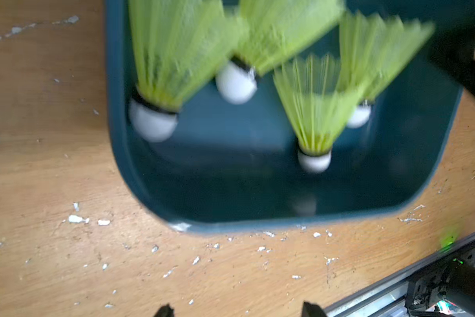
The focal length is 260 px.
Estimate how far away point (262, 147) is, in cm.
20.5
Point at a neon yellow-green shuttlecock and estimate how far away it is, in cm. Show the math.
Pixel: (320, 100)
Endpoints: (306, 58), (338, 135)
Size in pixels = √((338 − 306)² + (135 − 58)²) = 83 px
Real size ≈ 5.8 cm
Distance = focal length × real size / size in pixels = 260 × 5.8 / 83 = 18.2 cm
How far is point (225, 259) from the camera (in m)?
0.23
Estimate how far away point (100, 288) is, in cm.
18.5
